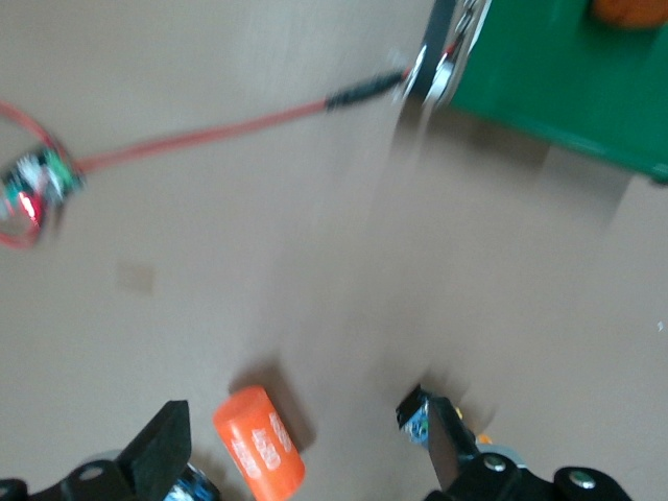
Because of the small circuit board seen at (x=37, y=188), which side of the frame is the safe lane, right or left?
Answer:
right
Is a leftward sweep from the image centre the one that risks meeting the small circuit board seen at (x=37, y=188)?
Answer:
yes
